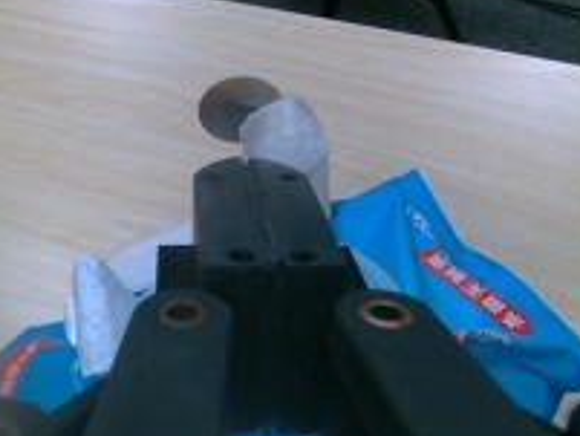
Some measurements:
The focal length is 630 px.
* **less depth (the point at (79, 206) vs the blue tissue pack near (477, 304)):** the blue tissue pack near (477, 304)
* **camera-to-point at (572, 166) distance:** 344 mm
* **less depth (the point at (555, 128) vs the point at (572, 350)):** the point at (572, 350)
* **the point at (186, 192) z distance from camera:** 331 mm
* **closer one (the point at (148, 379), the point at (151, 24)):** the point at (148, 379)
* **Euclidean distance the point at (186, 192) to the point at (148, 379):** 275 mm
